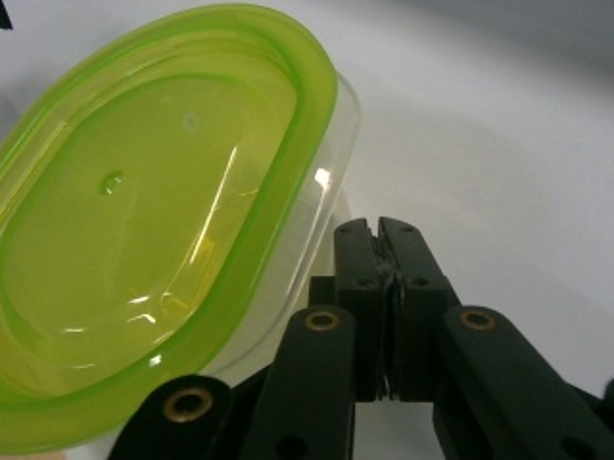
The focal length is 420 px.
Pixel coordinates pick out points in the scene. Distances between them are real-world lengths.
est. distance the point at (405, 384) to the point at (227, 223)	0.106 metres
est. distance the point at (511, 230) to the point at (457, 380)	0.074 metres
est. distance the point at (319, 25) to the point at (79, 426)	0.182 metres
